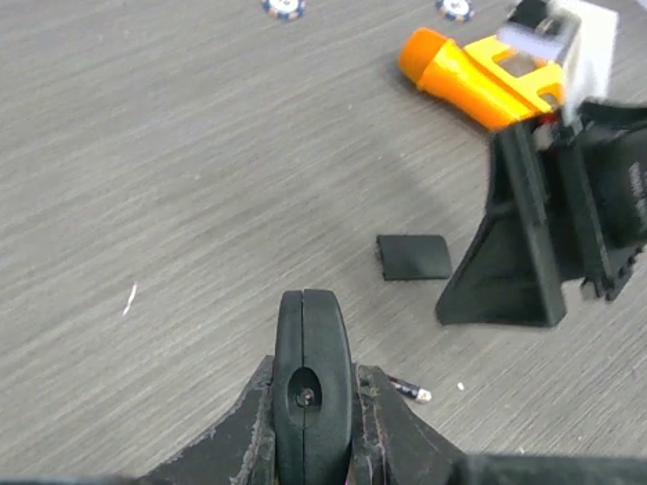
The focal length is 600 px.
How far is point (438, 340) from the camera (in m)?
0.448
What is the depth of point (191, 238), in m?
0.437
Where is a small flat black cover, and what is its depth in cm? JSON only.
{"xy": [415, 254], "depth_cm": 47.0}
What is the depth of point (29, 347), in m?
0.379
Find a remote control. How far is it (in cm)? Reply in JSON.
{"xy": [311, 346], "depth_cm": 10.2}
